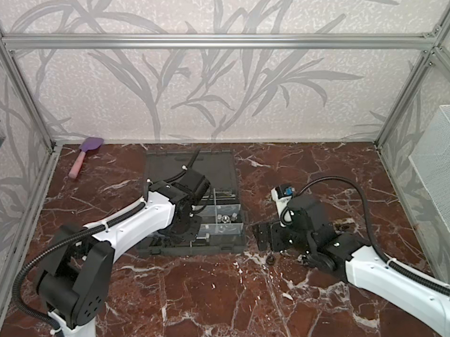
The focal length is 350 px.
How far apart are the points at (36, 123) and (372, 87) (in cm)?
110.1
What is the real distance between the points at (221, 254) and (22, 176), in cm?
68.3
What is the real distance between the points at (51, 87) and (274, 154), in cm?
76.6
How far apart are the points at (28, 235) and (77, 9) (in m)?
0.651
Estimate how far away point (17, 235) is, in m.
1.058
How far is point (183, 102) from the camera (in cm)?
115.9
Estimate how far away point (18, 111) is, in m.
1.088
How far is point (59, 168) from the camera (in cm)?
117.3
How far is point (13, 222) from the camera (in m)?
1.061
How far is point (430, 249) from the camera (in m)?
1.028
